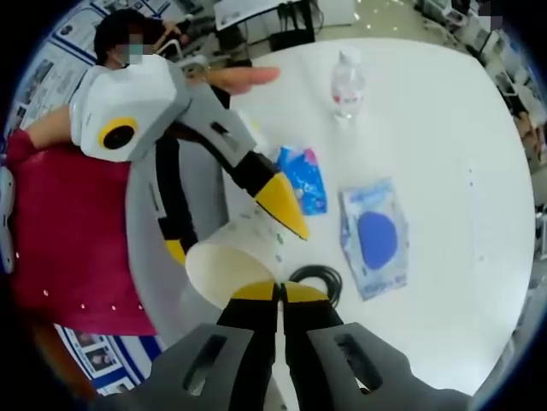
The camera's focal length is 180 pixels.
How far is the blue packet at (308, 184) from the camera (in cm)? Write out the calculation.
Real size: about 13.8 cm
Opposite edges: (289, 147), (324, 213)
Size in the image = sqrt((324 - 289)^2 + (213 - 147)^2) = 75 px
Depth = focal length * real size / size in the image = 180 * 13.8 / 75 = 33.1 cm
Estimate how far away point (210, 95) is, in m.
0.10
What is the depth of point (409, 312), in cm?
26.4
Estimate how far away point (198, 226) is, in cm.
36.8
